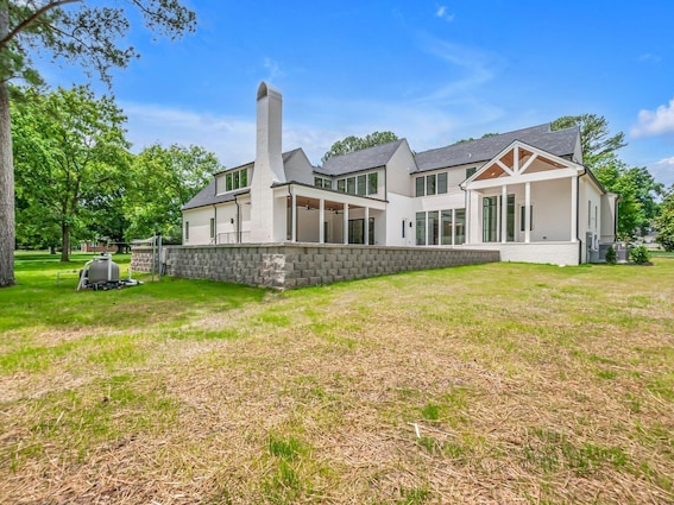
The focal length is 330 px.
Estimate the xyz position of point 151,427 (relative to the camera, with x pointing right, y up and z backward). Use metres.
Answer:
(-1.27, -1.19, -2.20)

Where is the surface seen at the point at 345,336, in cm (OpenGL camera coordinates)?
(10, -109, -422)

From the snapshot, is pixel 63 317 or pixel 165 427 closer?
pixel 165 427

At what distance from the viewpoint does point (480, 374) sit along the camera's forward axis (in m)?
2.99

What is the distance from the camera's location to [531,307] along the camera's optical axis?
575cm

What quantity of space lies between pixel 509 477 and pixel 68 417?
9.58 ft

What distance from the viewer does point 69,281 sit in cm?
1141

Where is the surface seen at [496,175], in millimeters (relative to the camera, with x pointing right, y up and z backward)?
(8412, 4094, -17483)

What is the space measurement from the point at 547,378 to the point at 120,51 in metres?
13.0

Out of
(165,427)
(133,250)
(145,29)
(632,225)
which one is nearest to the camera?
(165,427)

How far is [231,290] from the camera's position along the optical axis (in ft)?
28.7

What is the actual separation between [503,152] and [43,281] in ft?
66.6

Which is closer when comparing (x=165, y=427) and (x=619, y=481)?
(x=619, y=481)

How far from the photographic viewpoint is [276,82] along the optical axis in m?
15.4

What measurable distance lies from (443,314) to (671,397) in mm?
2821

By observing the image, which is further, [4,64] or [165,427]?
[4,64]

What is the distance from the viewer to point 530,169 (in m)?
17.0

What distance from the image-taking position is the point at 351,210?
21978 mm

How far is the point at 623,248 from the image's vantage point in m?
16.8

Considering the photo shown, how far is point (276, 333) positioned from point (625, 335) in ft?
14.3

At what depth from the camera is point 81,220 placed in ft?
77.5

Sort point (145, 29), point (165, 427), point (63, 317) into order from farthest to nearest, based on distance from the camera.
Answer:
1. point (145, 29)
2. point (63, 317)
3. point (165, 427)

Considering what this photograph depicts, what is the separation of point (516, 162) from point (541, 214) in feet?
11.7
